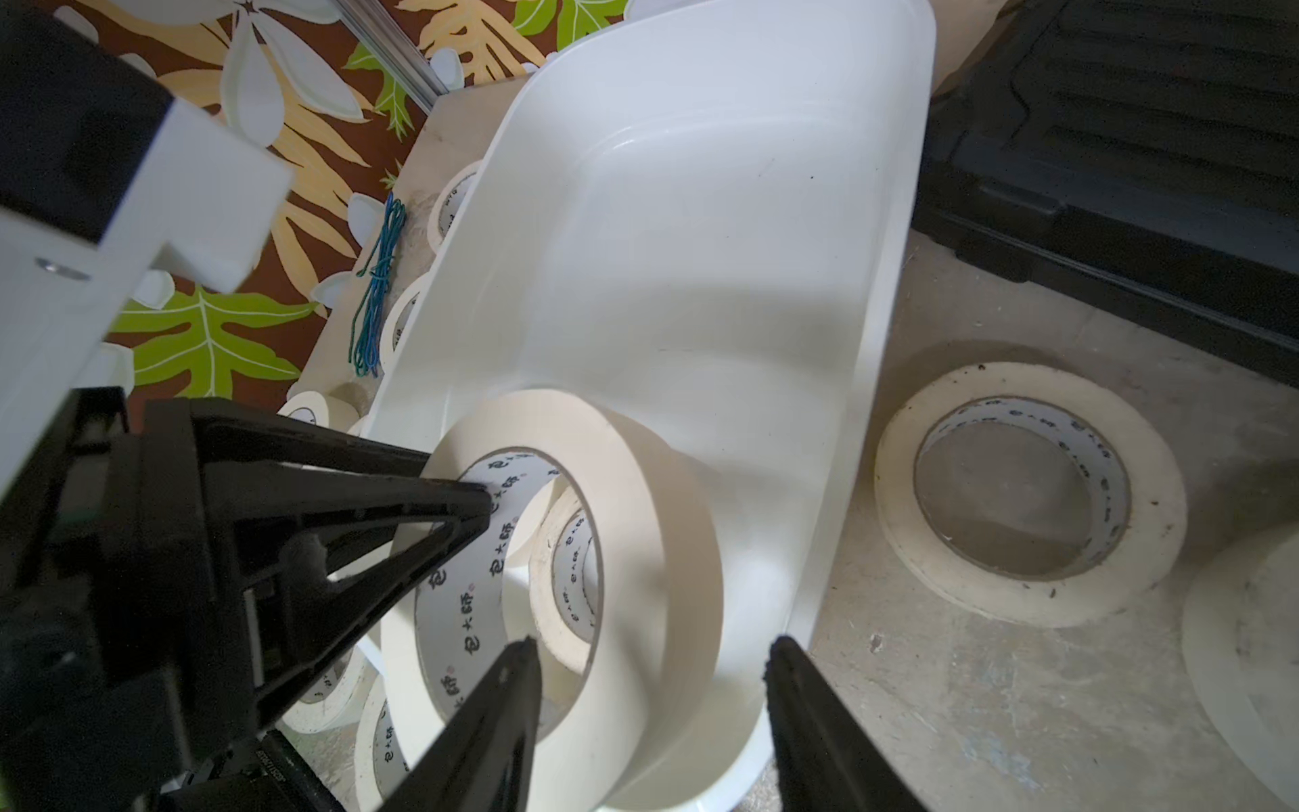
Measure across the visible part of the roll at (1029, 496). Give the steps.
Real span ≈ 11.3 cm
Edges: (1008, 621), (1052, 369)
Apparent span = √((1052 - 1008)² + (621 - 369)²) = 256 px
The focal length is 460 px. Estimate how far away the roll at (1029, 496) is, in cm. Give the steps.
Distance from the camera = focal length × real span / apparent span = 460 × 11.3 / 256 = 20.3 cm
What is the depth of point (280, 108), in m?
0.561
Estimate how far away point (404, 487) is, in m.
0.139
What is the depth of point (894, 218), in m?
0.217
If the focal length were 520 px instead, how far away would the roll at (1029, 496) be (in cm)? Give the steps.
Distance from the camera = focal length × real span / apparent span = 520 × 11.3 / 256 = 23.0 cm
